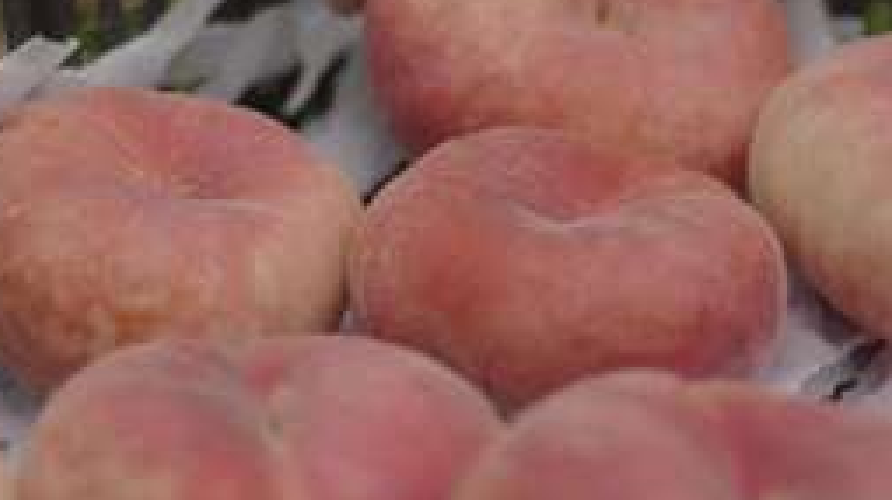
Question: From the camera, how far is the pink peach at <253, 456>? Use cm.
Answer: 56.9 cm

